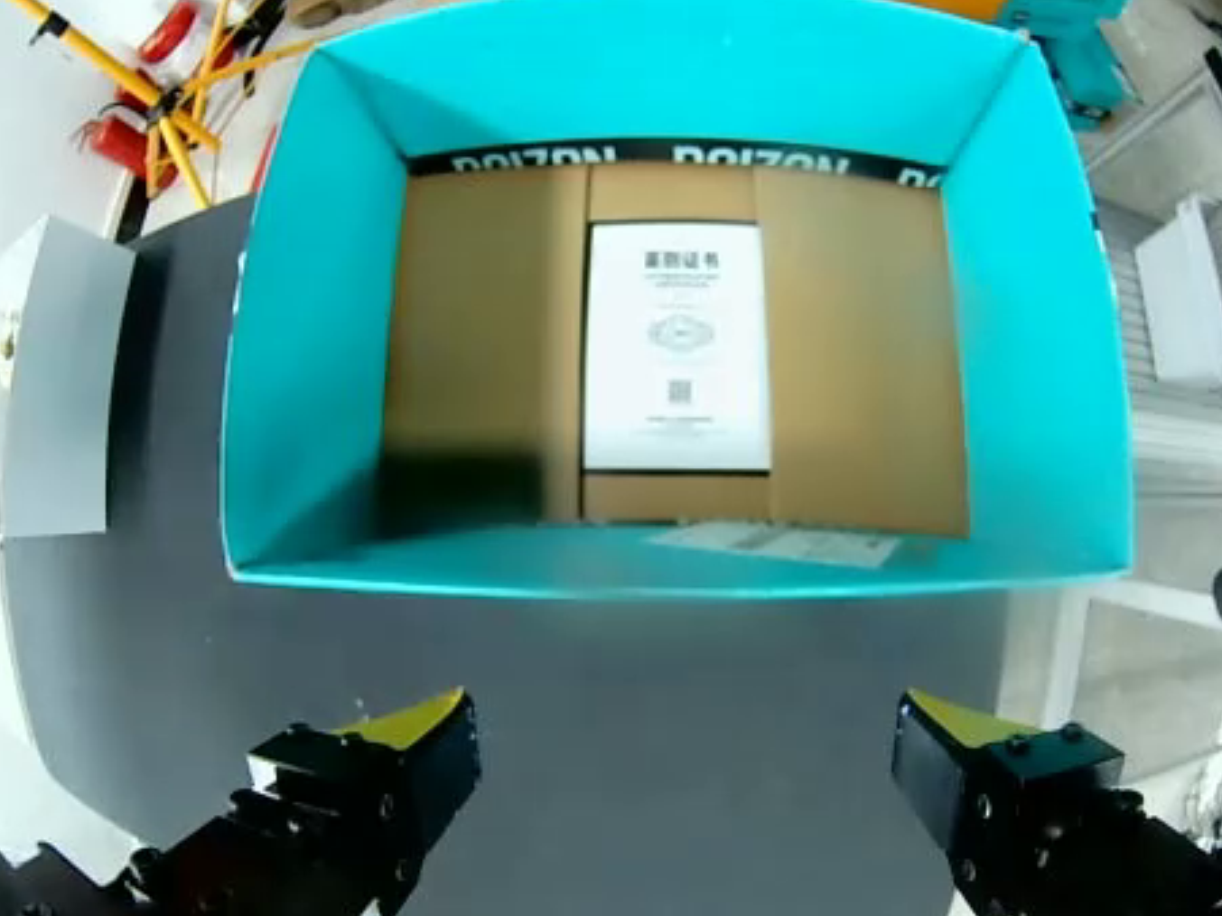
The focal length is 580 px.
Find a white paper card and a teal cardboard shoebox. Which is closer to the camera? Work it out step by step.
White paper card: pixel (678, 402), depth ~ 34.5 cm
Teal cardboard shoebox: pixel (854, 85), depth ~ 25.6 cm
Comparison: 25.6 < 34.5
Closer to the camera: teal cardboard shoebox
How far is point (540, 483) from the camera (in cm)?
34.3
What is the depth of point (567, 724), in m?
0.35
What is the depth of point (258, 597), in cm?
34.5
